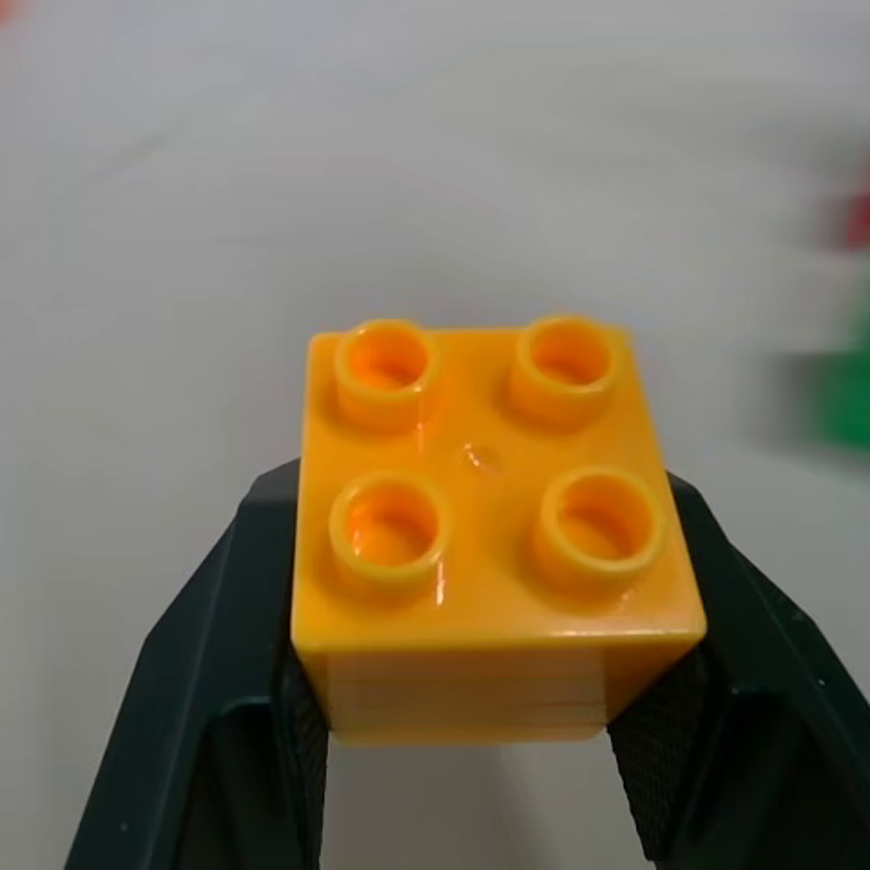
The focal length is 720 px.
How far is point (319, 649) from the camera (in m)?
0.06
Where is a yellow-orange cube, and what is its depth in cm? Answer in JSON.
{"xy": [495, 589], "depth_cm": 6.4}
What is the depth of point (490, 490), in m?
0.07
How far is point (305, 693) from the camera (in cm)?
6.5
